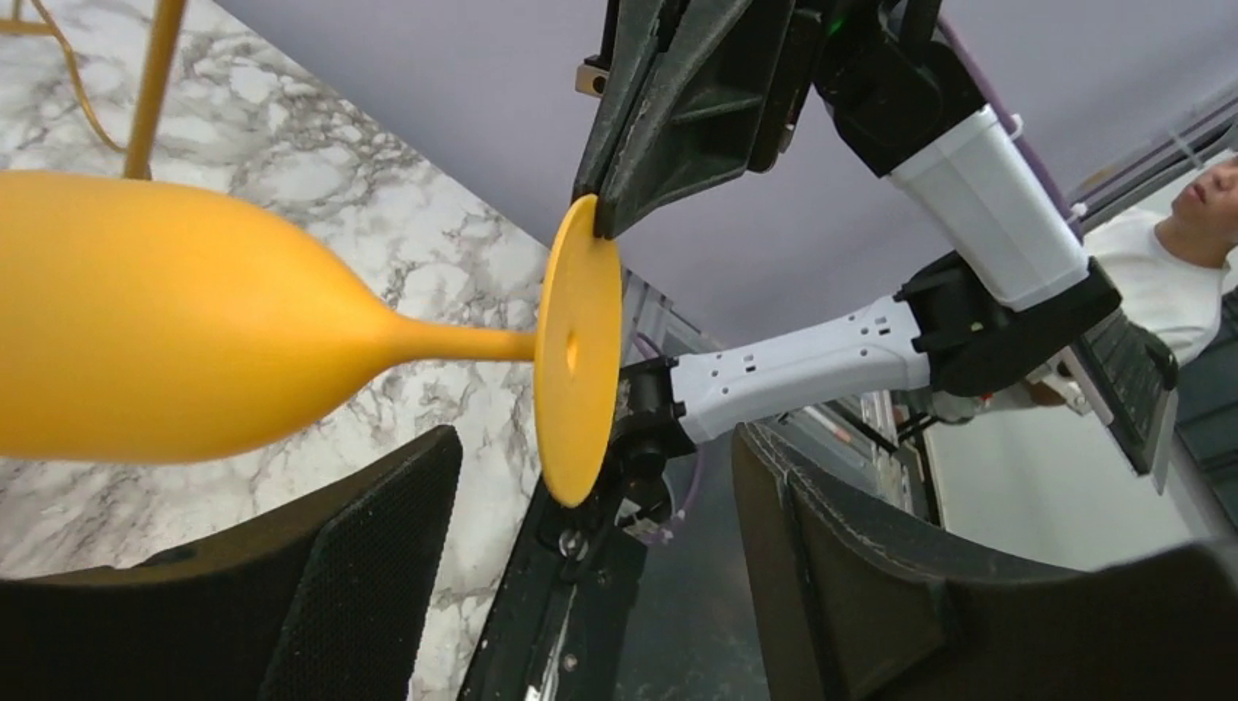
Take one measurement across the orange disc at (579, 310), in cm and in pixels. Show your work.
Actual span: about 7.4 cm
Opposite edges: (569, 506), (586, 196)
Span in pixels = sqrt((586 - 569)^2 + (506 - 196)^2) = 310 px
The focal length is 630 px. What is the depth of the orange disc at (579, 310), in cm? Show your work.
Distance = focal length * actual span / span in pixels = 630 * 7.4 / 310 = 15.0 cm
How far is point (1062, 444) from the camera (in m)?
2.42
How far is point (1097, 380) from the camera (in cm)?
56.2
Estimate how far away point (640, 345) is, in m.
0.78
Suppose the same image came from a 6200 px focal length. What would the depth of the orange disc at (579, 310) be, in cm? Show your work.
Distance = focal length * actual span / span in pixels = 6200 * 7.4 / 310 = 148.0 cm
